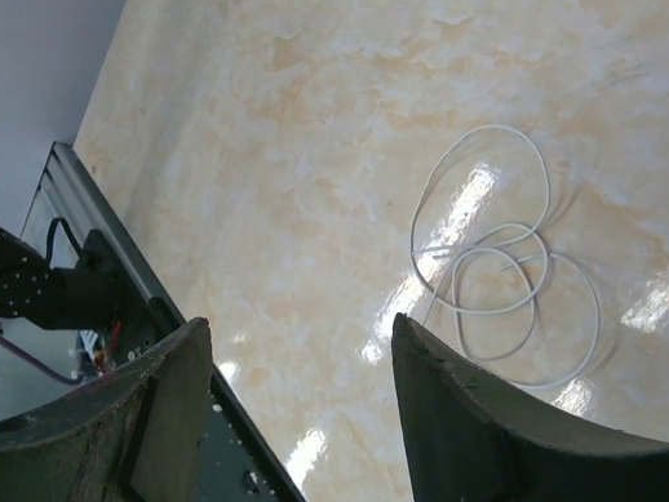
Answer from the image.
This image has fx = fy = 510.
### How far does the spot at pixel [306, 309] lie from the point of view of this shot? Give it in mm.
359 mm

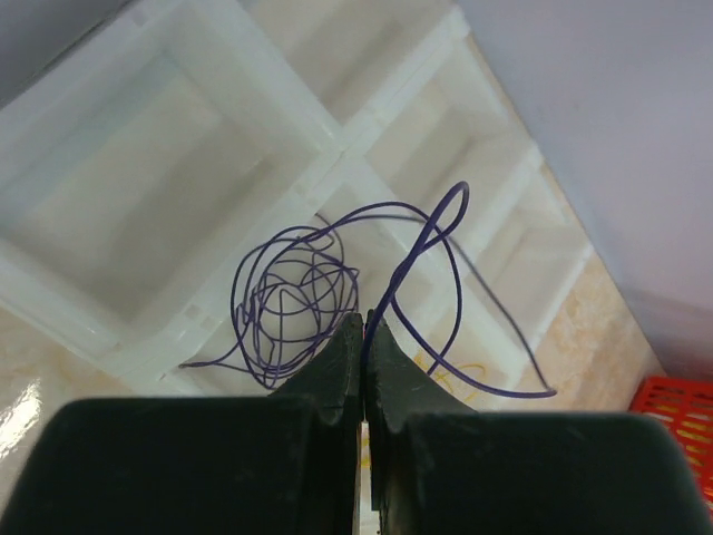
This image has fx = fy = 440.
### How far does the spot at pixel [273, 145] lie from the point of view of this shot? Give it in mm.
283 mm

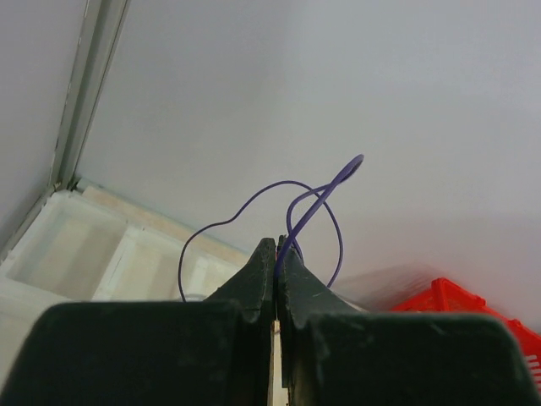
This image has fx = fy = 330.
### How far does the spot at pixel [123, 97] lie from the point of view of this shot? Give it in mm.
457 mm

